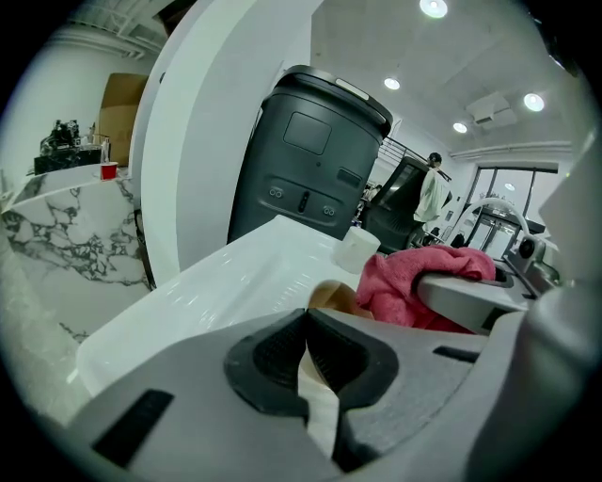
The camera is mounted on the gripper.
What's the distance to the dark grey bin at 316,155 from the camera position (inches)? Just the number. 19.3
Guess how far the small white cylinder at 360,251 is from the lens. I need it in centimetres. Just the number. 30.9
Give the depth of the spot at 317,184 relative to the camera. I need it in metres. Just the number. 0.543
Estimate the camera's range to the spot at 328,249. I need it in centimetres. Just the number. 39.2
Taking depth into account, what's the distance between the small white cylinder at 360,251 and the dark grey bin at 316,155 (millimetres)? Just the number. 399
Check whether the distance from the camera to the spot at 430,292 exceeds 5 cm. Yep
